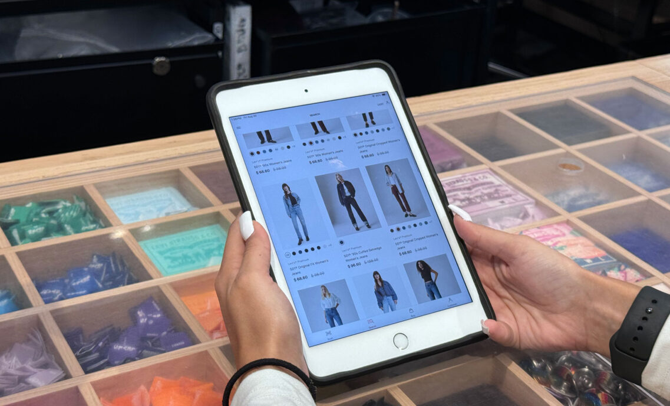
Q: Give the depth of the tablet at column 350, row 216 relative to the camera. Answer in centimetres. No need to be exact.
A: 77 centimetres
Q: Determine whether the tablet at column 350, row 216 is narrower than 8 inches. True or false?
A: true
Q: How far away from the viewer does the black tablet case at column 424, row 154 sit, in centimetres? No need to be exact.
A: 81 centimetres
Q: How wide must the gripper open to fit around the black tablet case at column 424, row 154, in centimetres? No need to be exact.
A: 14 centimetres
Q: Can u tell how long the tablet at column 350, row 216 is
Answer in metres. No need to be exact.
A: 0.22 metres
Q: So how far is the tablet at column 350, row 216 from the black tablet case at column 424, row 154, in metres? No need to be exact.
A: 0.08 metres
